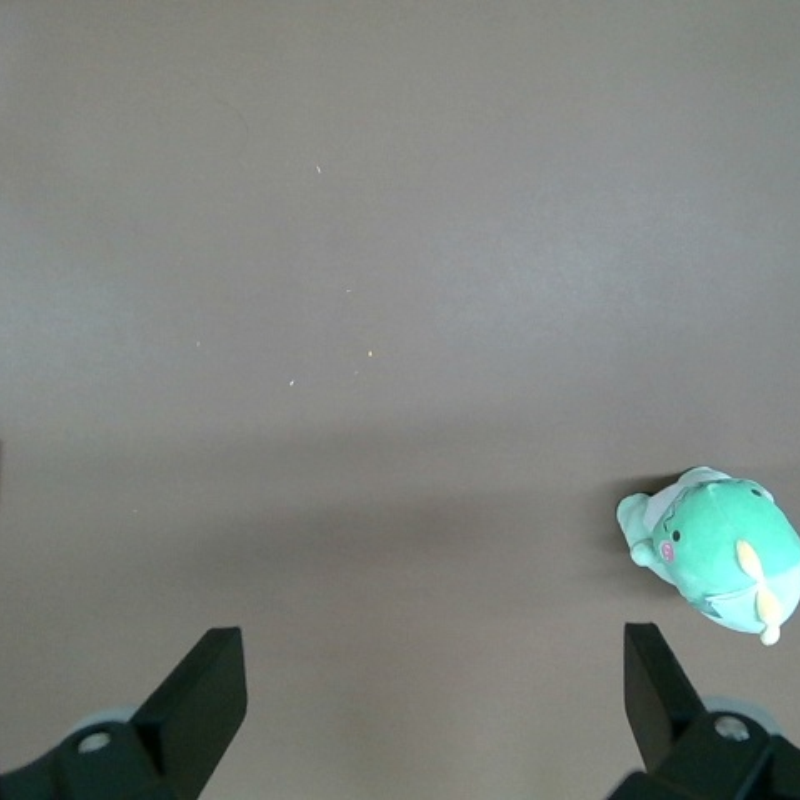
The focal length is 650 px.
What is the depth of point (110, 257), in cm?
61.4
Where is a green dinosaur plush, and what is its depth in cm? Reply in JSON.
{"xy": [715, 552], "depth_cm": 45.3}
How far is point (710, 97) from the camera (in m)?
0.586
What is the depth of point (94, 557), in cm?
64.5
